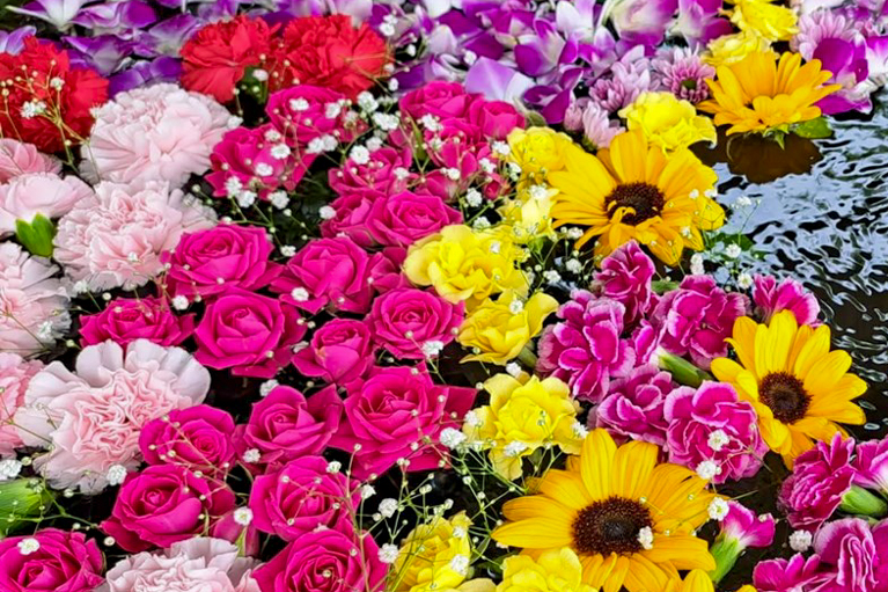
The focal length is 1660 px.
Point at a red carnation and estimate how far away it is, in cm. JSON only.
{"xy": [329, 55], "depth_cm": 83.9}
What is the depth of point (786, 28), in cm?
85.8
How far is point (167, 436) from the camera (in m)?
0.646
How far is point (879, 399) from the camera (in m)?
0.704
